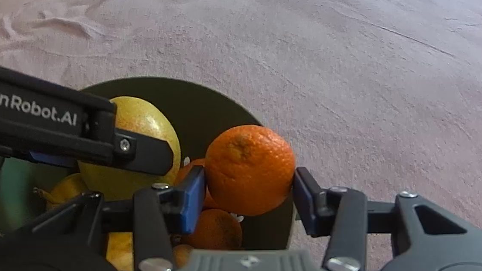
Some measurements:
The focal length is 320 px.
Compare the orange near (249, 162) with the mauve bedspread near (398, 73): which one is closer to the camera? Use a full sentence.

Comparing the orange near (249, 162) and the mauve bedspread near (398, 73), the smaller distance from the camera belongs to the orange.

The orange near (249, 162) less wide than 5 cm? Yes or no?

yes

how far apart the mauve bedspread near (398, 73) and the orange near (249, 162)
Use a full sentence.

The mauve bedspread near (398, 73) and the orange near (249, 162) are 0.359 m apart.

